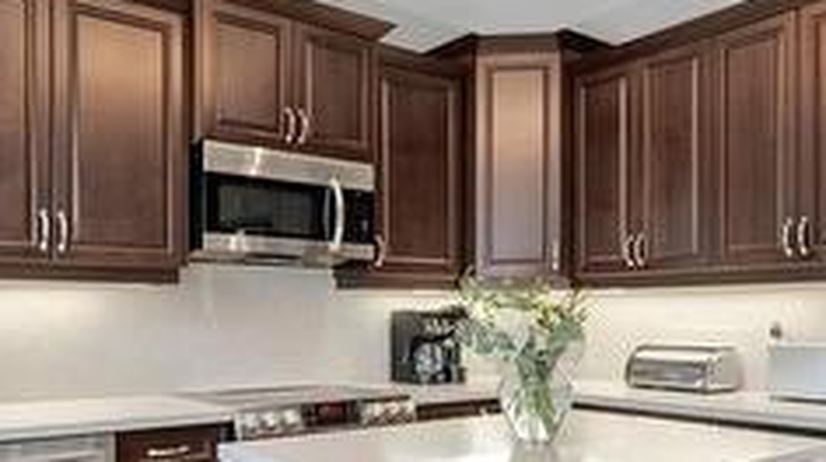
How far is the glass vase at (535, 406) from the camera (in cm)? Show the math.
Opposite edges: (535, 374), (535, 445)
Real size ≈ 16.6 cm
Size in pixels = 445 - 374 = 71 px
Focal length ≈ 770 px
Depth = focal length · real size / size in pixels = 770 · 16.6 / 71 = 180.0 cm
